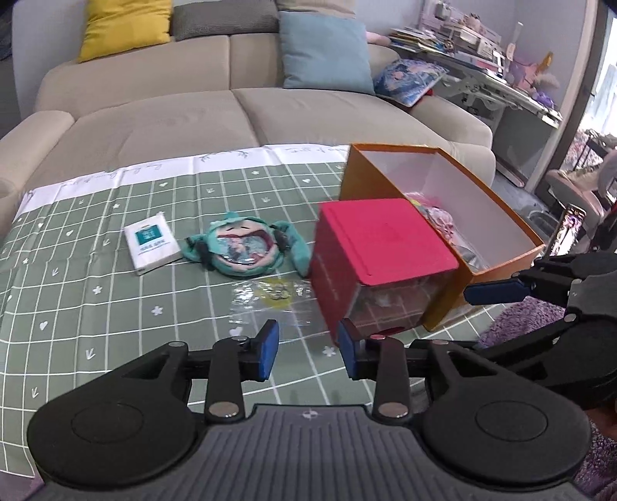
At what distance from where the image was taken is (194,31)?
0.876 metres

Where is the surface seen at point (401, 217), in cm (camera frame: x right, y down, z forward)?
(10.1, -4.4, 30.3)

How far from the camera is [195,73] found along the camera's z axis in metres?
0.964

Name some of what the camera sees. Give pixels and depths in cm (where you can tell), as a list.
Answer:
- teal plush pouch (243, 247): 37.3 cm
- phone (567, 229)
- open orange box (498, 216): 40.7 cm
- beige sofa (231, 116): 77.6 cm
- white tissue pack (152, 245): 35.6 cm
- red lid (382, 239): 27.2 cm

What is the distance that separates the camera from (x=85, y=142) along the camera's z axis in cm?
61.6

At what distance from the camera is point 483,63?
919 millimetres

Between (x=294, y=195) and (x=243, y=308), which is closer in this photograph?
(x=243, y=308)

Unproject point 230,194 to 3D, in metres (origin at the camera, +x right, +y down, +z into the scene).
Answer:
(-0.141, -0.112, 0.490)

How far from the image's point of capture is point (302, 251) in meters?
0.373

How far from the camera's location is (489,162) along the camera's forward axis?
3.306 ft

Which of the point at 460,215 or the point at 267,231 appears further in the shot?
the point at 460,215

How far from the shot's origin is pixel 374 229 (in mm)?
281

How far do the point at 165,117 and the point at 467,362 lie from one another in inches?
37.13

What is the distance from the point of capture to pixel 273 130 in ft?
2.397

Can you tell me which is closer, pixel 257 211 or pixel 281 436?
pixel 281 436

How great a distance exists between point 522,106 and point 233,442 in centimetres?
194.7

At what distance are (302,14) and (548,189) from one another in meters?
2.046

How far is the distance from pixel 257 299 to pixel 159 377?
27.9 centimetres
